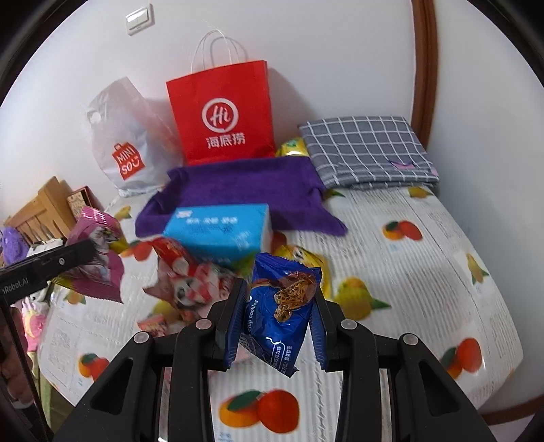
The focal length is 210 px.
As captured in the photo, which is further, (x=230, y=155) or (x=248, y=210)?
(x=230, y=155)

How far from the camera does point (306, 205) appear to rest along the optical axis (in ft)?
1.190

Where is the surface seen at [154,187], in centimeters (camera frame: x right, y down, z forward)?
(-33.8, -12.1, 49.9)

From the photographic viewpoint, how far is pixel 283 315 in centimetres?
9.1

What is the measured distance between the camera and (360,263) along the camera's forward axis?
0.282 metres

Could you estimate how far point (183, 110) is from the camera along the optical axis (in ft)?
1.278

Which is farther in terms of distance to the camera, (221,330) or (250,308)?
(250,308)

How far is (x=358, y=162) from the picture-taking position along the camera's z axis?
43.8 centimetres

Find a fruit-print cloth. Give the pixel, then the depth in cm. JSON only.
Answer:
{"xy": [424, 272], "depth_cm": 25.5}

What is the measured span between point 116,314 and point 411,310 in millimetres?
423

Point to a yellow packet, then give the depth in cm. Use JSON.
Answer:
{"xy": [292, 146], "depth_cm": 49.0}

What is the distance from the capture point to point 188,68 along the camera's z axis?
0.392 m

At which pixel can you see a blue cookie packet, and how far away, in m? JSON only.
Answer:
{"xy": [282, 306], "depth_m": 0.094}

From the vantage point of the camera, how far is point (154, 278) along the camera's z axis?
0.289 m

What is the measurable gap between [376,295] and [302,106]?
503mm

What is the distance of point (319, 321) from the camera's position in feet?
0.264

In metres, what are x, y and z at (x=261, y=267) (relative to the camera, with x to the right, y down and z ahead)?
(-0.008, 0.019, 0.113)

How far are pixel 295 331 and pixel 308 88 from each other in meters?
0.577

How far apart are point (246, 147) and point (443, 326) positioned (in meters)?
0.518

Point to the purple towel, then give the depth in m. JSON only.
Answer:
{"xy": [245, 183], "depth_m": 0.457}
